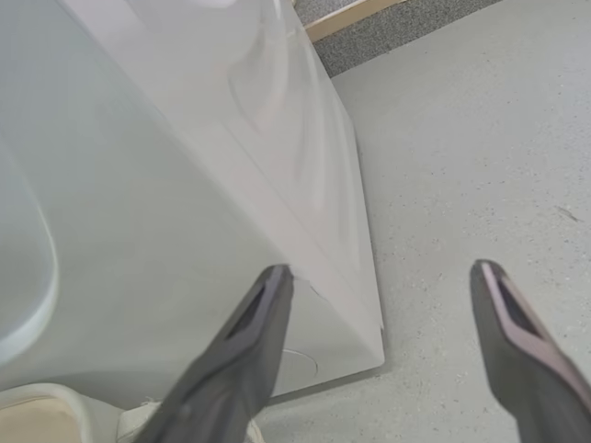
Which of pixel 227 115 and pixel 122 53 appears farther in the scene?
pixel 227 115

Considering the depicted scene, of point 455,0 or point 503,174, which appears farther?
point 455,0

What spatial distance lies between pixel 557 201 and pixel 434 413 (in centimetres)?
28.5

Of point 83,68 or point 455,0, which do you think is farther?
point 455,0

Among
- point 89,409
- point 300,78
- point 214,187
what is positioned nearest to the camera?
point 214,187

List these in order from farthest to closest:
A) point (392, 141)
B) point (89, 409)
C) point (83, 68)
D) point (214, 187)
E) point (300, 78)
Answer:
1. point (392, 141)
2. point (300, 78)
3. point (89, 409)
4. point (214, 187)
5. point (83, 68)

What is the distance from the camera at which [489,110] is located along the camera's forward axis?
0.65m

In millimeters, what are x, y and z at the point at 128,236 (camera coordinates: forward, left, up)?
(306, 103, -9)

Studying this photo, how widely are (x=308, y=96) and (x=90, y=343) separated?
1.113 ft

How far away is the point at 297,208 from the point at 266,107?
3.60 inches

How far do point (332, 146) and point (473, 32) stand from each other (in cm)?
43.9

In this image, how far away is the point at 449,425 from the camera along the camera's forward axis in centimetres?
41.6

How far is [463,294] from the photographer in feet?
1.60

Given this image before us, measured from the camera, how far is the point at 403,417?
1.457ft

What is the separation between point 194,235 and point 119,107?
9.7 cm

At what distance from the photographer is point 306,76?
572 mm

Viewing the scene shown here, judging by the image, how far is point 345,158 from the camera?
24.50 inches

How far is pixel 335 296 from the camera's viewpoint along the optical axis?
39.0 cm

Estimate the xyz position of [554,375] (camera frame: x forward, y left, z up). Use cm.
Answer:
(7.1, -4.4, -2.7)

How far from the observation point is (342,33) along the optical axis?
0.84 m

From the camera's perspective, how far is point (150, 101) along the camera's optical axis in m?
0.24

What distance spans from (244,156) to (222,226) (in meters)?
0.05

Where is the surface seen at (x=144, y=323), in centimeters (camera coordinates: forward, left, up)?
(37.9, 11.5, -7.9)
